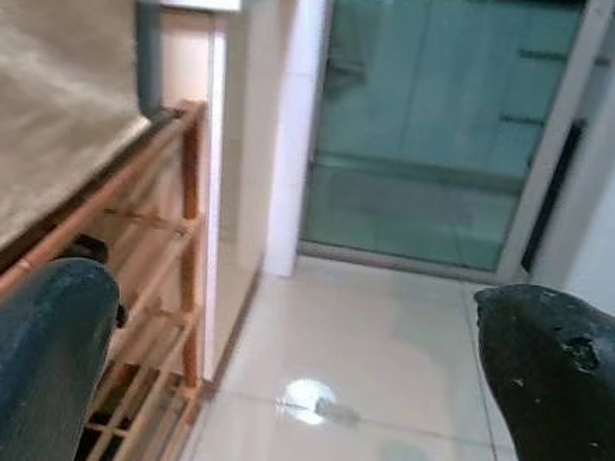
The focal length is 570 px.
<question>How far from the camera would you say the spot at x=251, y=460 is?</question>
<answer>954 mm from the camera.</answer>
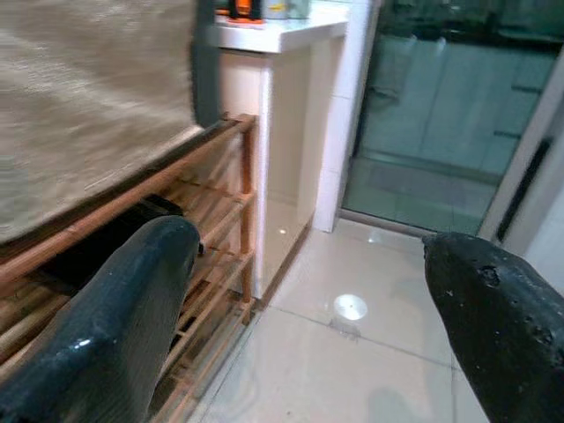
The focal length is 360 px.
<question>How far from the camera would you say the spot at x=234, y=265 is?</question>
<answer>870 mm from the camera.</answer>
